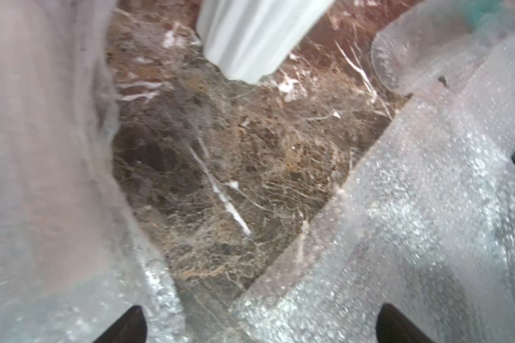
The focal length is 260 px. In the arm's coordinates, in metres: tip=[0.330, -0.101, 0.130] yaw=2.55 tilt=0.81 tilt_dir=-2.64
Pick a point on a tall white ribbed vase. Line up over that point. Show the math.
Tall white ribbed vase: at (269, 7)
Where the gripper would land: (193, 276)
Offset right in the picture ≈ 0.018 m
Offset up in the picture ≈ 0.156 m
Picture right, in the arm's axes = (cos(yaw), sin(yaw)) = (cos(2.55), sin(2.55)) = (-0.830, 0.558)
Picture up, in the arm's axes = (-sin(yaw), cos(yaw)) = (-0.558, -0.830)
Move = offset right · picture right + offset up · picture up = 0.018 · (-0.830, 0.558) + 0.156 · (-0.558, -0.830) = (-0.102, -0.119) m
New position = tip + move = (0.330, -0.101) + (-0.102, -0.119) = (0.228, -0.220) m
Length of the move = √((-0.102)² + (-0.119)²) = 0.157 m
Lined up already (within 0.02 m)? 0.157 ≥ 0.02, so no
